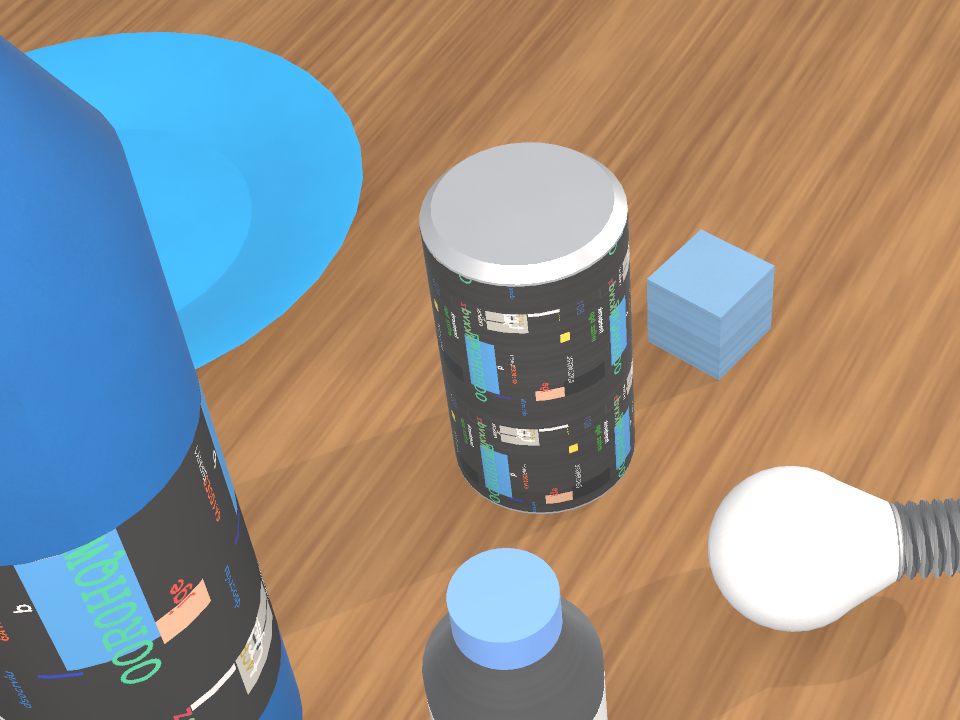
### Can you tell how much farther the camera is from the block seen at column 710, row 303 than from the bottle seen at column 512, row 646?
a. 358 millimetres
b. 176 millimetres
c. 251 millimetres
b

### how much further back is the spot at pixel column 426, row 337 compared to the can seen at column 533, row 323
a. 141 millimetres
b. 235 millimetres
a

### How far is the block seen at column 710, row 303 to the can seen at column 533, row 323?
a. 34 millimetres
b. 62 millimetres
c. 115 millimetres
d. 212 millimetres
c

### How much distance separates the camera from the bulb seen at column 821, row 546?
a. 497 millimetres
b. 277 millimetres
a

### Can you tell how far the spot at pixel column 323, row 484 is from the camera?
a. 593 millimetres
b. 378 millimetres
a

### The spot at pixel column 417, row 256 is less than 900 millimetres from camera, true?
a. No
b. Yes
b

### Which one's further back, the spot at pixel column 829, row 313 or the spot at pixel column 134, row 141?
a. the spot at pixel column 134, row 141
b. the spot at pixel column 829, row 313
a

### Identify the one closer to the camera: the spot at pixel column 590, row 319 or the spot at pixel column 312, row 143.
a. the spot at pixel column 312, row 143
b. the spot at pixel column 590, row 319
b

